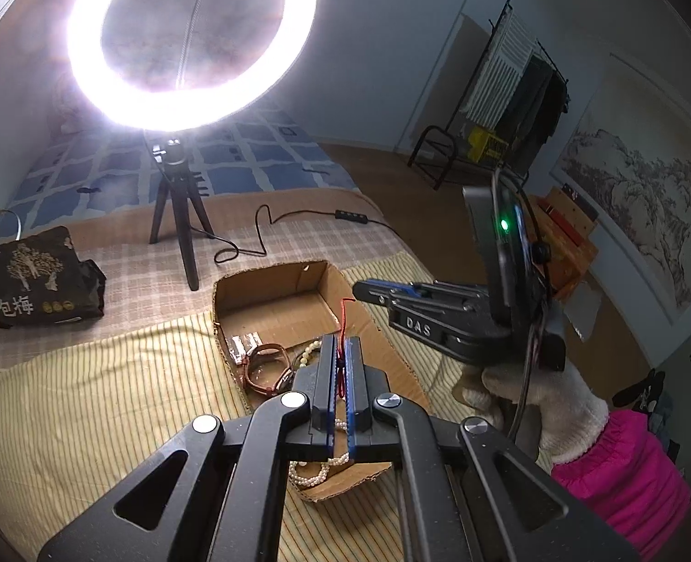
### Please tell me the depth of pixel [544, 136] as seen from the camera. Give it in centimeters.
Approximately 173.3 centimeters.

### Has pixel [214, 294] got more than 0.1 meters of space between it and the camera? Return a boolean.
True

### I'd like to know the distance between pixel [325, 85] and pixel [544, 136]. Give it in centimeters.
Approximately 184.7 centimeters.

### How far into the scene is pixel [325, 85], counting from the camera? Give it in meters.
Approximately 1.447 meters.

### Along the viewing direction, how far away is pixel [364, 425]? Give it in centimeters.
Approximately 7.2 centimeters.

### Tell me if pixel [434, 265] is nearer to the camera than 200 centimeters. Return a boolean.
True

